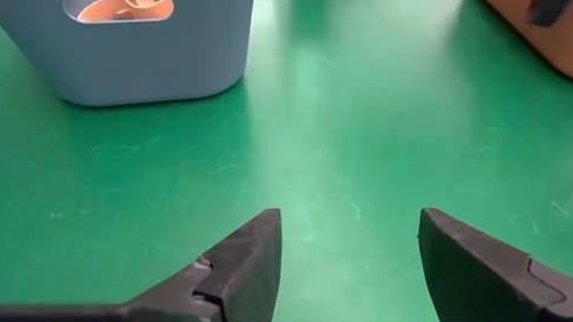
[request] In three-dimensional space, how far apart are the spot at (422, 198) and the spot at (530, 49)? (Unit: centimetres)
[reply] Approx. 26.2 cm
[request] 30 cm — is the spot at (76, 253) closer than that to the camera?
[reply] Yes
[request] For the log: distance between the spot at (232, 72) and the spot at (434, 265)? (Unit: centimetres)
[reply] Approx. 25.9 cm
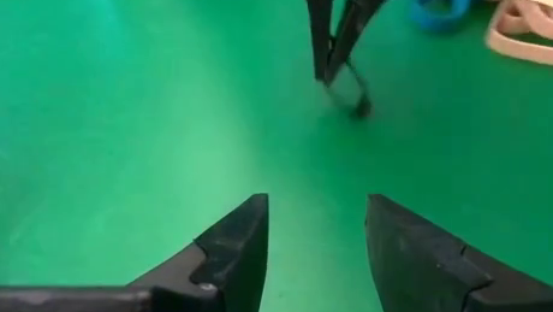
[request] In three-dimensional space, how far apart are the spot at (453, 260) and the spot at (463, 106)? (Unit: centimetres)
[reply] Approx. 22.3 cm
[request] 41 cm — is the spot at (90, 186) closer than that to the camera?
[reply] Yes
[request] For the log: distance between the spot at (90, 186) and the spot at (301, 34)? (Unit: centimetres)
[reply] Approx. 20.1 cm
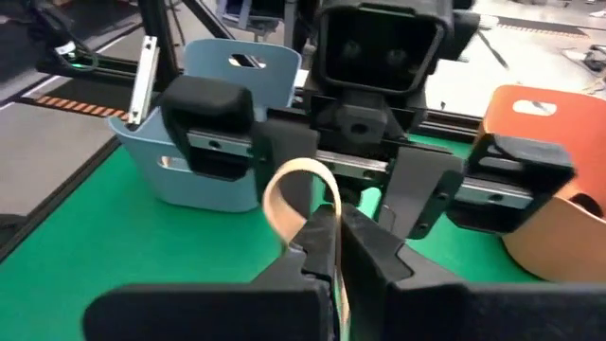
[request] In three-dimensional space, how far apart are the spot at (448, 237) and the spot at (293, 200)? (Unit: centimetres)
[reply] Approx. 33.4 cm
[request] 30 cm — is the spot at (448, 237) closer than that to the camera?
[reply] No
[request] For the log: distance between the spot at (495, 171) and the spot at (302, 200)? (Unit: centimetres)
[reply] Approx. 9.8 cm
